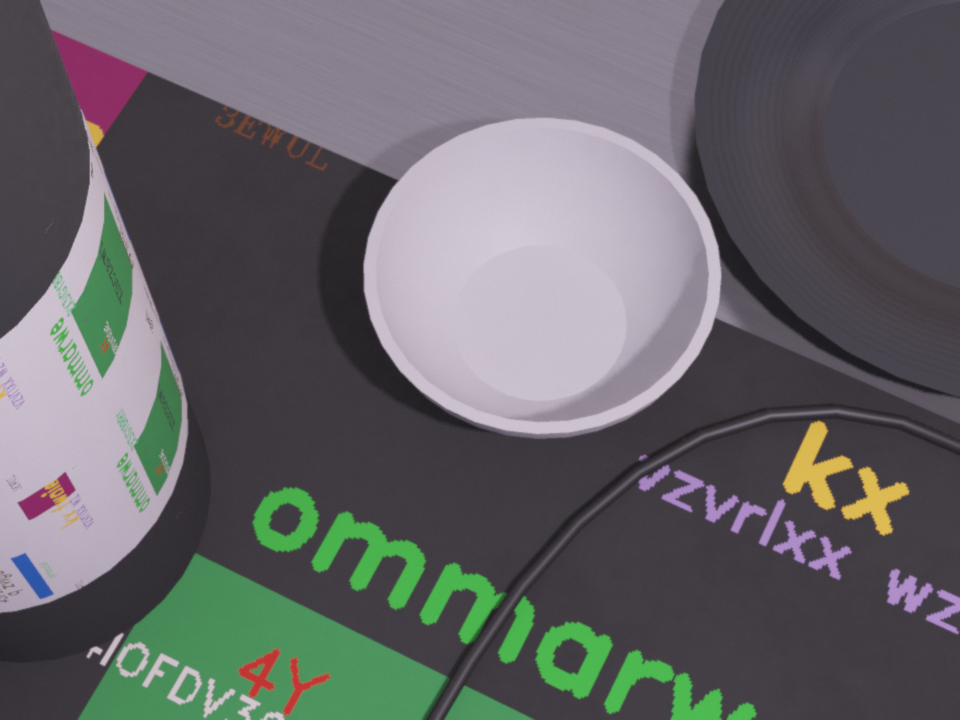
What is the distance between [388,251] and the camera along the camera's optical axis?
18.72 inches

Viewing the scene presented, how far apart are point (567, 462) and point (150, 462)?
0.12 meters

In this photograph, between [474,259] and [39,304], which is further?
[474,259]

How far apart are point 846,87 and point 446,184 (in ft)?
0.40

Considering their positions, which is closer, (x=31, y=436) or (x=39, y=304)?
(x=39, y=304)

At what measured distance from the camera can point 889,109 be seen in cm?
51.9

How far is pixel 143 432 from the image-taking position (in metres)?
0.40

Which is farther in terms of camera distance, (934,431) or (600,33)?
(600,33)

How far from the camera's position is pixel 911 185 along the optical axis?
0.51 meters

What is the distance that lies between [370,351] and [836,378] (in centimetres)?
12.3

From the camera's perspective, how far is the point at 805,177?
0.51m

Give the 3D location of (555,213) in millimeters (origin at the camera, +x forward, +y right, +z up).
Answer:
(499, 20, 39)

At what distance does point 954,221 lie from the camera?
0.50 m

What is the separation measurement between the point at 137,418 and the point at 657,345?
5.79 inches

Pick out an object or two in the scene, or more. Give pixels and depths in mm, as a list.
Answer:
- bowl (542, 277): 497 mm

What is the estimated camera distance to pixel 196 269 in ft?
1.65

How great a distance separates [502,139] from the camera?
0.48m

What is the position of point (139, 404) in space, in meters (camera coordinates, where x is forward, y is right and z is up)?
(0.392, -0.072, -0.009)
